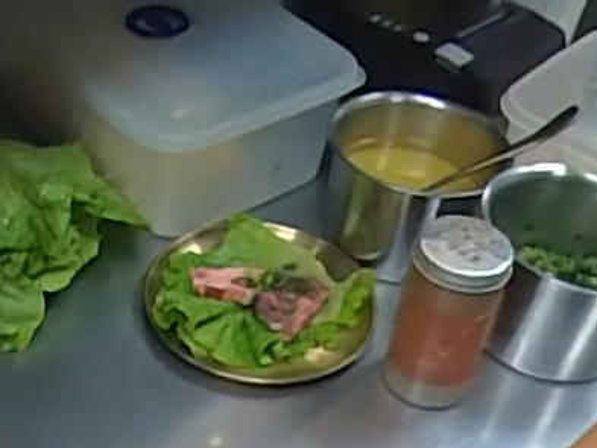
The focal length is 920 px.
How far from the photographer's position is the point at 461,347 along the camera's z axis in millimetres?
580

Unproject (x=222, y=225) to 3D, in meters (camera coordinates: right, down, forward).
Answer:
(-0.061, 0.001, 0.739)

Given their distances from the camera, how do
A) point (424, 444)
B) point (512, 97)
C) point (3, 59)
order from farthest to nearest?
1. point (3, 59)
2. point (512, 97)
3. point (424, 444)

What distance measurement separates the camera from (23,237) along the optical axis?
25.05 inches

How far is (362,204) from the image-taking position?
2.429 feet

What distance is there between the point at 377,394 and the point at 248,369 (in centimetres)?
8.9

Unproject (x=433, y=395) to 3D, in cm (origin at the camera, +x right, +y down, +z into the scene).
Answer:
(9.0, 11.5, 62.0)

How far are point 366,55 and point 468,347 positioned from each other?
31.3cm

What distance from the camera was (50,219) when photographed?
645mm

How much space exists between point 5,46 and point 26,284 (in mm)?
294

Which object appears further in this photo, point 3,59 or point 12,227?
point 3,59

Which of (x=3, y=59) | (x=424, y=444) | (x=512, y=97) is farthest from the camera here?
(x=3, y=59)

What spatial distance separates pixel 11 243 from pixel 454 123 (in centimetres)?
36.4

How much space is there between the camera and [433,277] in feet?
1.854

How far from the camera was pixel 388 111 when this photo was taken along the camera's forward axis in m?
0.767

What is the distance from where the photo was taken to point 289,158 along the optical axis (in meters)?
0.774

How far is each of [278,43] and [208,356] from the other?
334 mm

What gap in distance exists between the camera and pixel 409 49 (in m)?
0.804

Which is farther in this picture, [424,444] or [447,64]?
[447,64]

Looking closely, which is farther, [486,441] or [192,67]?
[192,67]

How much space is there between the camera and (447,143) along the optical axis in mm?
756

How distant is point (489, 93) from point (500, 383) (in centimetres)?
26.6

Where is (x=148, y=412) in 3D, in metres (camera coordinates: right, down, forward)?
(-0.099, 0.124, 0.595)
